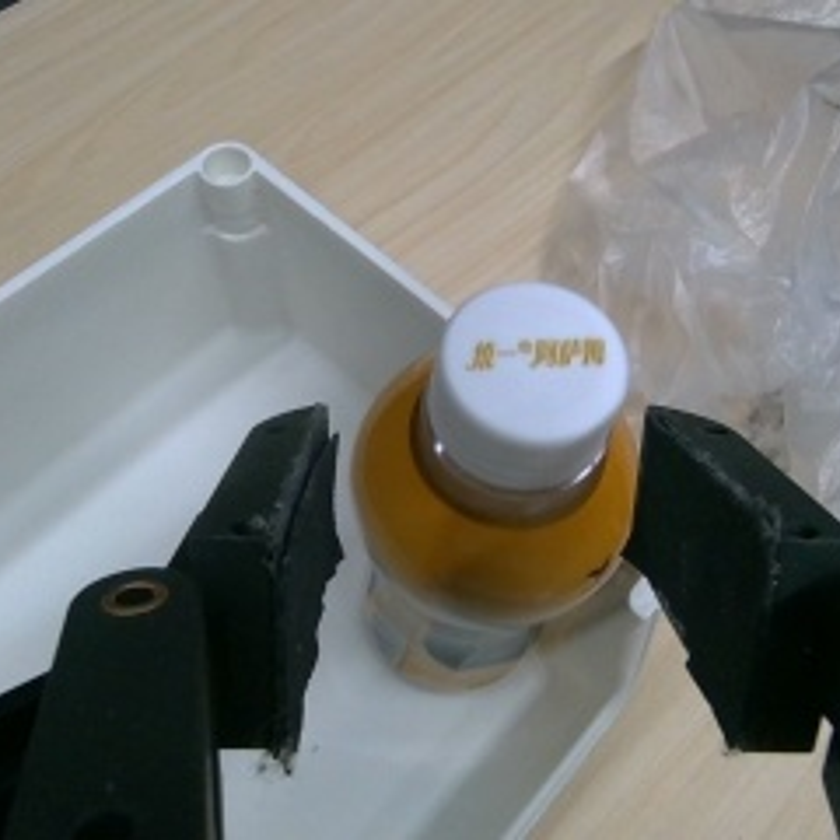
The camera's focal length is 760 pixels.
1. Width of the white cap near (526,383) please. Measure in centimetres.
2.7 centimetres
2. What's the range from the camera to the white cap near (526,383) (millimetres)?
113 millimetres
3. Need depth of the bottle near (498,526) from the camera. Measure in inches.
5.2 inches
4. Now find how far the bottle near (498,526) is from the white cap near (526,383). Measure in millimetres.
31 millimetres
